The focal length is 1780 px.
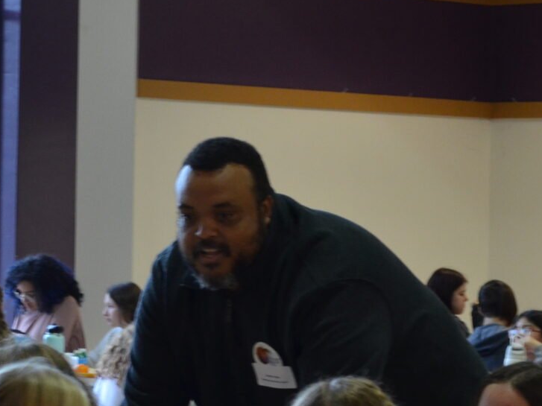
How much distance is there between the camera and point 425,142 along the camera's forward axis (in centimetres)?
1234

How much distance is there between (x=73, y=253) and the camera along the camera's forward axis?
1061 centimetres

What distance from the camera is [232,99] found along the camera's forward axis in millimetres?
11413

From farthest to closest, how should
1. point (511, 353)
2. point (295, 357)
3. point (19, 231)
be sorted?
point (19, 231)
point (511, 353)
point (295, 357)

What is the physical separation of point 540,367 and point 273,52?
27.9 ft

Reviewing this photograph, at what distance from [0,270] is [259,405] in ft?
24.1

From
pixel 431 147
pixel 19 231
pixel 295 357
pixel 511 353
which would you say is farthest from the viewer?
pixel 431 147

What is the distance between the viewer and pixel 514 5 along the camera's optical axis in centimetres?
1258

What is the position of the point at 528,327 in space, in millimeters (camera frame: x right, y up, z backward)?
(1126, -545, -7766)

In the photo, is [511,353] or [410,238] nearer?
[511,353]

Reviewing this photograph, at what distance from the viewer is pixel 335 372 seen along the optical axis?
10.2 feet

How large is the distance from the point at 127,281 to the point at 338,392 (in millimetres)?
7464

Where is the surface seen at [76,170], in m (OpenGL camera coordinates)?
(-1.15, 0.19, -10.62)

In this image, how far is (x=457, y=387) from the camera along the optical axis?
3400 millimetres

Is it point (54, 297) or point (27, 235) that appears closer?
point (54, 297)

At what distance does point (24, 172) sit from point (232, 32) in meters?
1.81

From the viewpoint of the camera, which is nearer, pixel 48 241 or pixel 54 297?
pixel 54 297

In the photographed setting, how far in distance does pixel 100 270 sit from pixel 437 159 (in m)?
2.87

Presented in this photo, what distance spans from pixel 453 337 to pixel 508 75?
9404mm

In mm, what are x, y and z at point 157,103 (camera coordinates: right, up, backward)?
(-702, 614, -11112)

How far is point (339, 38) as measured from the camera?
11.9 metres

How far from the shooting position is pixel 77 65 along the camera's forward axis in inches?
416

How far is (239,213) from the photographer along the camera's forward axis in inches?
125
